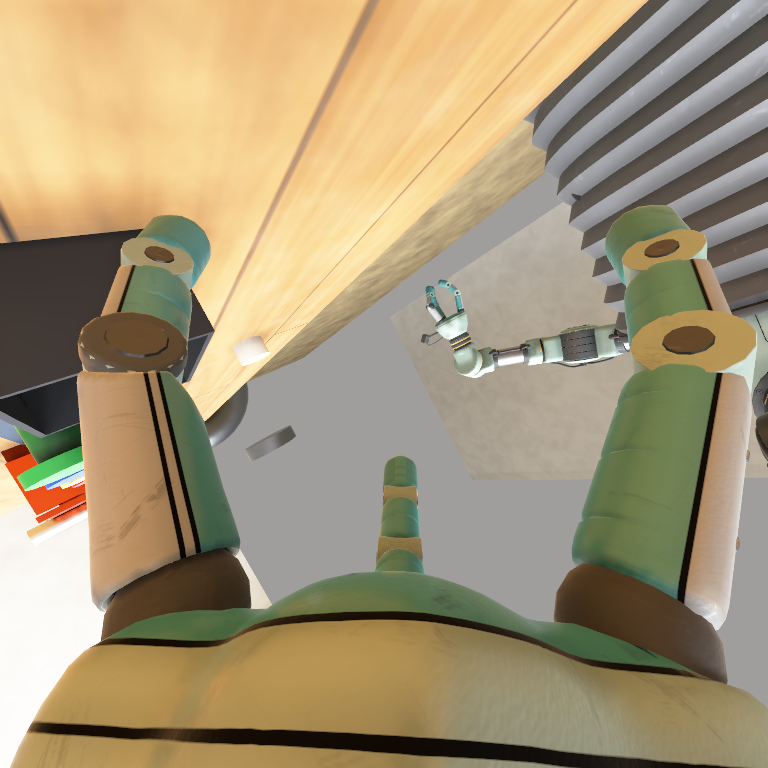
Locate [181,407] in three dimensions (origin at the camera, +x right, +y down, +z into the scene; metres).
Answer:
(-0.038, 0.004, 0.063)

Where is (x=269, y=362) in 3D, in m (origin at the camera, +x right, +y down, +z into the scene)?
(-2.151, -0.404, 6.279)

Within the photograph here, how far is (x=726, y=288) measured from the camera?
0.359m

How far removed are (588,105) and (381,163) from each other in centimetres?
32.8

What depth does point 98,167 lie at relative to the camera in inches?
5.00

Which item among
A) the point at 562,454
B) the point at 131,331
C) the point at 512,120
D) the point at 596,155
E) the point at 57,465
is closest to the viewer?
the point at 131,331

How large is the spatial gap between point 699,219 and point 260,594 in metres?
6.966

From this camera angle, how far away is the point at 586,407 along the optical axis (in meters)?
6.526

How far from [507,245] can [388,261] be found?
3747 millimetres

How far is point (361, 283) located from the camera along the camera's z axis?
396.9cm

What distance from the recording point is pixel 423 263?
182.36 inches

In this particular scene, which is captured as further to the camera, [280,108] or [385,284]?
[385,284]

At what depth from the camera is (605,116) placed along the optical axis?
0.367 metres

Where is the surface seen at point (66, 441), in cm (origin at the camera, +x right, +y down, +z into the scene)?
(-22.3, 4.0, 23.5)

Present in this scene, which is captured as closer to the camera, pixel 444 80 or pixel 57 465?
pixel 444 80

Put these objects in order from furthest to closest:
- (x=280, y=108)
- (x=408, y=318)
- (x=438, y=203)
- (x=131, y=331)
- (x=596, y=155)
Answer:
(x=408, y=318) > (x=438, y=203) > (x=596, y=155) > (x=280, y=108) > (x=131, y=331)

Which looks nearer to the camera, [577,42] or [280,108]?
[280,108]

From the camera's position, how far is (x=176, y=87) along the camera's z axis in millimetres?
114

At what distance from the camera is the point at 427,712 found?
0.069 ft

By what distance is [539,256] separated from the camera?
19.710 feet

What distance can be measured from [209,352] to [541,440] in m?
8.111

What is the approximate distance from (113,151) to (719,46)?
49.3 centimetres

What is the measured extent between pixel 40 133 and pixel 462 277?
25.132ft
